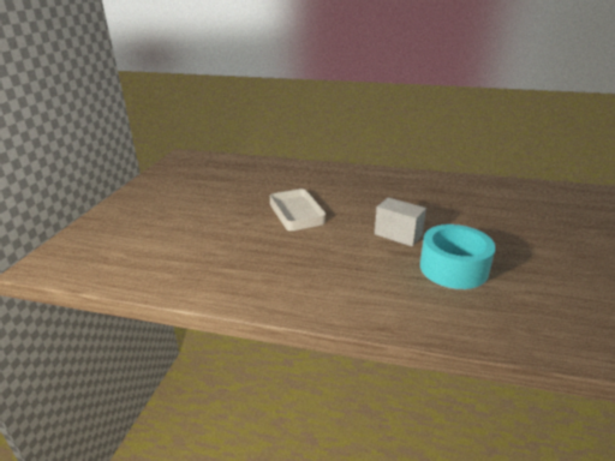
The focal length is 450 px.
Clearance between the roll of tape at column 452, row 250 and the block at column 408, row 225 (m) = 0.03
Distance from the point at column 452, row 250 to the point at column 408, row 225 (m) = 0.08
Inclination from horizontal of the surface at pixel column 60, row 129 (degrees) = 90
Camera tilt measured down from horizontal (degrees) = 31
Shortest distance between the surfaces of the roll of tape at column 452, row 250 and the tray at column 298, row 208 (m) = 0.19
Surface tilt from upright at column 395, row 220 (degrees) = 1
